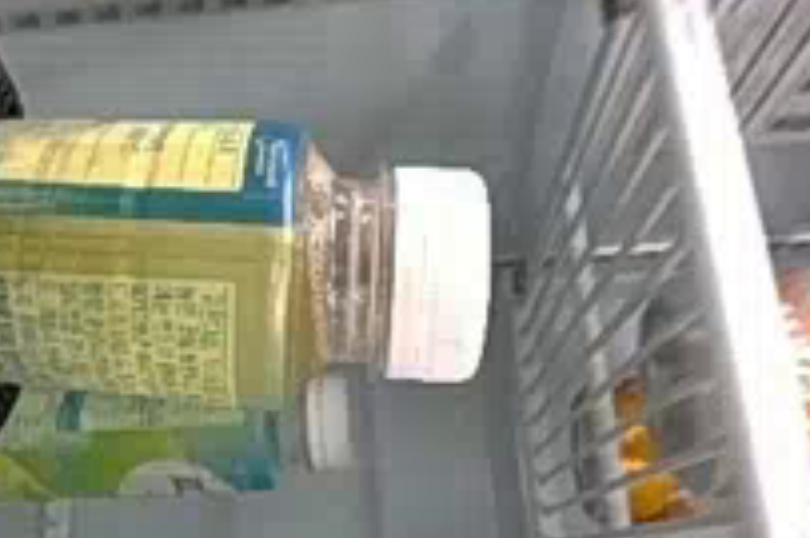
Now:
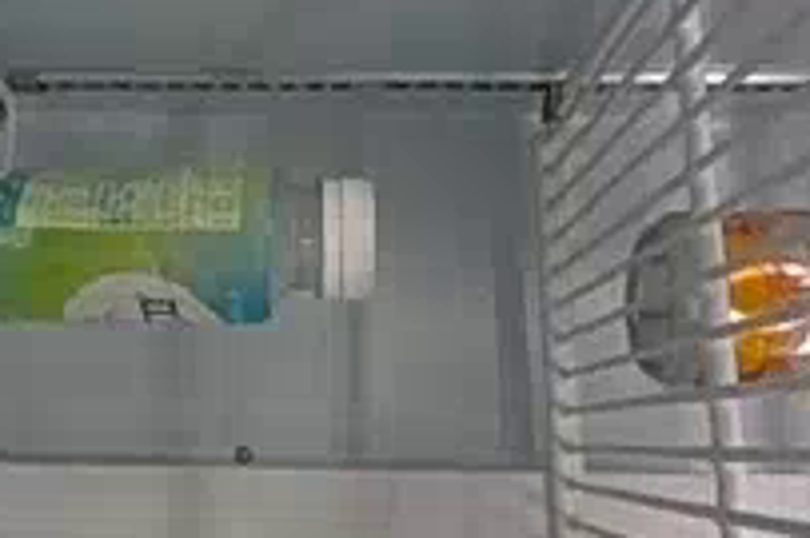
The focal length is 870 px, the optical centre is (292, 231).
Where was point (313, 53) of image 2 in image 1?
hidden
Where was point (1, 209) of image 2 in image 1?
[69, 416]
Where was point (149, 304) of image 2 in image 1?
[180, 482]
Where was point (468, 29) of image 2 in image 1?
hidden
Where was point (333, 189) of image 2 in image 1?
[314, 384]
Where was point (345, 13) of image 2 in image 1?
hidden
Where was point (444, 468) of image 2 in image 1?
out of view
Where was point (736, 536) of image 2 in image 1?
out of view
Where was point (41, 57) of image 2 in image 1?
hidden
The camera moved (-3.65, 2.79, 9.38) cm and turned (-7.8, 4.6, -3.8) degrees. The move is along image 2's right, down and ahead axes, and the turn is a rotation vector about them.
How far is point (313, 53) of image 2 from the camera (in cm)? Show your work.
Same point in image 1: hidden, so can't triangulate
Depth ≈ 41.3 cm
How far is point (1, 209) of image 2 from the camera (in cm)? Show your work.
Same point in image 1: (69, 416)
Lens distortion: small
Without the rotation = (69, 416) rotated by (7.8, -4.6, 3.8) degrees = (-10, 281)
Shift in y = 281 - 209 = 72 px
Pixels from centre = 281 - 231 = 50 px
Depth = (focal length × move down - pixels from centre × move ahead) / shift = (870 × 2.79 - 50 × 9.38) / 72 = (2427.3 - 469) / 72 = 1958.3 / 72 = 27.2 cm
